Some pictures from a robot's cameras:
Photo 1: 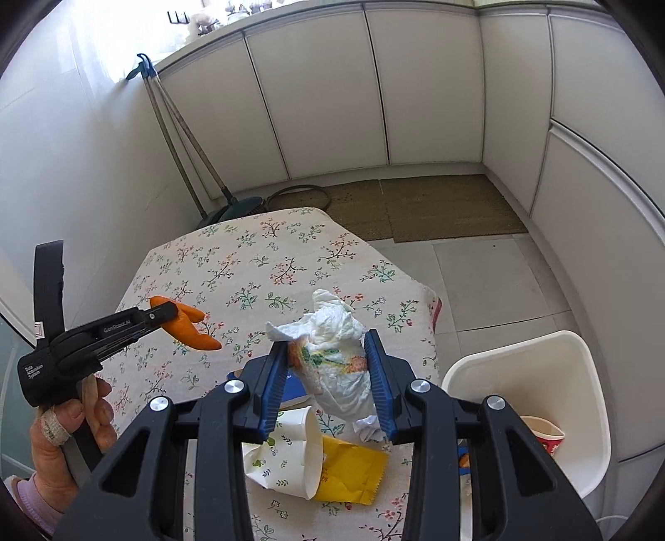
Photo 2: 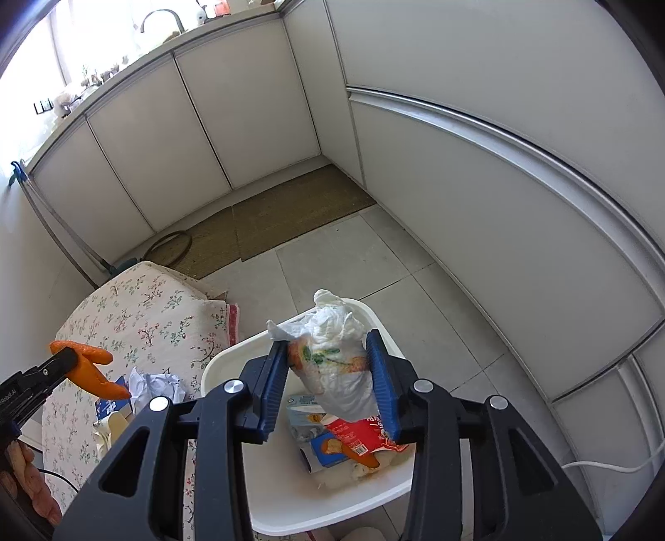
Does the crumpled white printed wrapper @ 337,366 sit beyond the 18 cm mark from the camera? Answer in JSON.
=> {"result": false}
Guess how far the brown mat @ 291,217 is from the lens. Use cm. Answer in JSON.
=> {"result_cm": 88.9}
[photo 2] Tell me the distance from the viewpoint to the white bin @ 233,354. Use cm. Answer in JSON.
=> {"result_cm": 28.6}
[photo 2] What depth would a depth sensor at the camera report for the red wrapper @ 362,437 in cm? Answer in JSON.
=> {"result_cm": 32.6}
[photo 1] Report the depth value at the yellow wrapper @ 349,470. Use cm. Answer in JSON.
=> {"result_cm": 18.4}
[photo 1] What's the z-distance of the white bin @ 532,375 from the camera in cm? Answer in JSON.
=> {"result_cm": 25.6}
